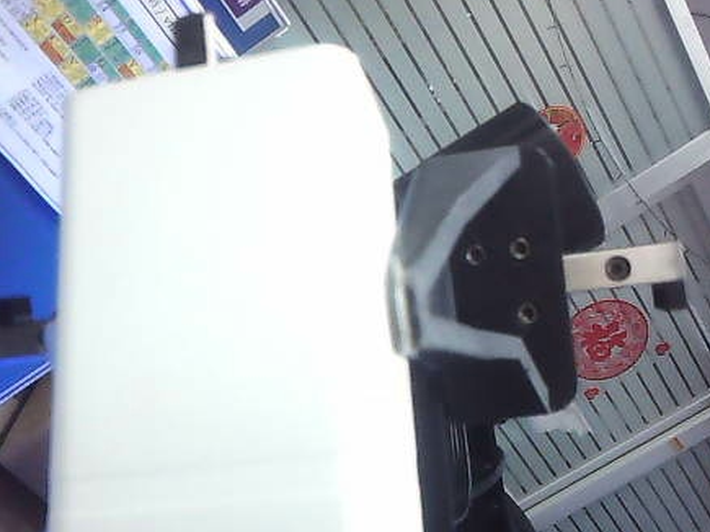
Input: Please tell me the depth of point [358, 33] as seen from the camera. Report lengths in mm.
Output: 1875 mm
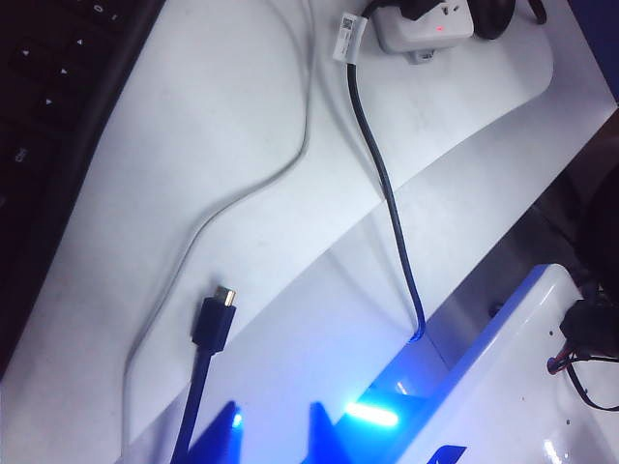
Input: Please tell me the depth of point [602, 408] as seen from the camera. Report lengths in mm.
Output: 543 mm
